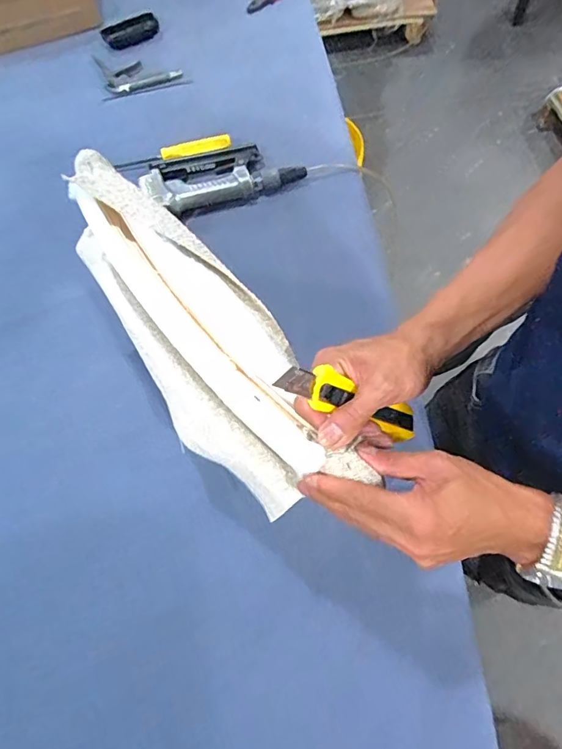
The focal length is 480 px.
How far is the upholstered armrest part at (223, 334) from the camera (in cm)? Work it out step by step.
Edges: (75, 160), (301, 497)
Physical span parallel to the image plane ≈ 37.2 cm
Span in pixels = √((301 − 75)² + (497 − 160)²) = 406 px
Depth = focal length × physical span ÷ span in pixels = 480 × 37.2 ÷ 406 = 44.0 cm
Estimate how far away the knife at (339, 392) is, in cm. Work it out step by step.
Edges: (285, 372), (414, 436)
Physical span parallel to the image plane ≈ 11.4 cm
Span in pixels = √((414 − 285)² + (436 − 372)²) = 144 px
Depth = focal length × physical span ÷ span in pixels = 480 × 11.4 ÷ 144 = 38.0 cm
